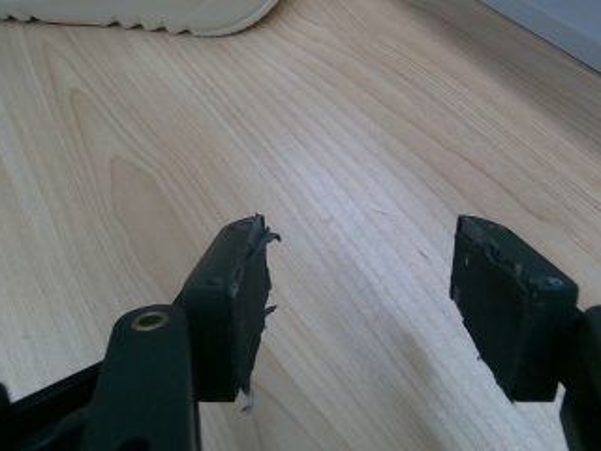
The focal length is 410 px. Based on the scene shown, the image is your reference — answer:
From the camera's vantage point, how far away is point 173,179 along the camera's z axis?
0.192 meters

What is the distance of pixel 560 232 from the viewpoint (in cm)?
15.4

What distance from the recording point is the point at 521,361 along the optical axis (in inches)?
2.81

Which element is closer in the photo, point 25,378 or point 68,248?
point 25,378

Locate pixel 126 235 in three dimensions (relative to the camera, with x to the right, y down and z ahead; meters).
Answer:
(-0.075, 0.004, 0.182)

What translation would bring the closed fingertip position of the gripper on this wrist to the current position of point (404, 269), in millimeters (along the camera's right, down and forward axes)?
(24, 11, 45)

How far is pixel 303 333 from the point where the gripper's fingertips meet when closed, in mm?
54

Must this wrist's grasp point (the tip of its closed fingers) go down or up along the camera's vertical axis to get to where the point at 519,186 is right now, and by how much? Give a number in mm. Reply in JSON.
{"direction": "up", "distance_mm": 23}

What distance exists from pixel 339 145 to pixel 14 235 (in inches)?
5.97

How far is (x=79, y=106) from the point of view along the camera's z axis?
22.3 centimetres

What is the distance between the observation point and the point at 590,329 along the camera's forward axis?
62 millimetres

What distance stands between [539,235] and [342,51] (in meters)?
0.134

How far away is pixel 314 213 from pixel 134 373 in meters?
0.121

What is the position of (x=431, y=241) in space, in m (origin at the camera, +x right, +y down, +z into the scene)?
(0.052, 0.006, 0.160)

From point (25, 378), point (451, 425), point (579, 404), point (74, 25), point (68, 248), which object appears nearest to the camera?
point (579, 404)

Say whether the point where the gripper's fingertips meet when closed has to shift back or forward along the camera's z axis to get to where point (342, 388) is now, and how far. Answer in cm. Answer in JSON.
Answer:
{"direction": "forward", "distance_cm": 2.9}

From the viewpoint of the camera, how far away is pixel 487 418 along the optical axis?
0.425ft

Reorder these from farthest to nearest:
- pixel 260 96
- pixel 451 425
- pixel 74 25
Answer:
pixel 74 25
pixel 260 96
pixel 451 425

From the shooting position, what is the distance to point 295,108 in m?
0.201

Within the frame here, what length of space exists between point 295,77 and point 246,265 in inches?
6.10

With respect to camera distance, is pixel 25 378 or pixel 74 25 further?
pixel 74 25

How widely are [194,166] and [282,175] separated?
0.043m

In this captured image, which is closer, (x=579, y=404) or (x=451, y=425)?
(x=579, y=404)

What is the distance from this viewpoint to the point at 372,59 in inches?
8.24

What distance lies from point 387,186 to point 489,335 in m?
0.100

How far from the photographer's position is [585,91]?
0.182m

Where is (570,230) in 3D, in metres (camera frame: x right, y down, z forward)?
(0.106, 0.002, 0.153)
